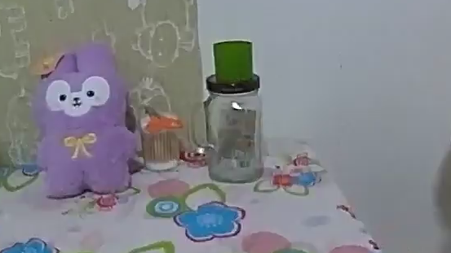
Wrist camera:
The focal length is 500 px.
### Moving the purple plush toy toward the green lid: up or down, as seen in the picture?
up

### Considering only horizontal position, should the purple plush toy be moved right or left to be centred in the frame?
right

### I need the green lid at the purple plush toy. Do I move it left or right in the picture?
left

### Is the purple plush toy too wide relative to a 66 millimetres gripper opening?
yes

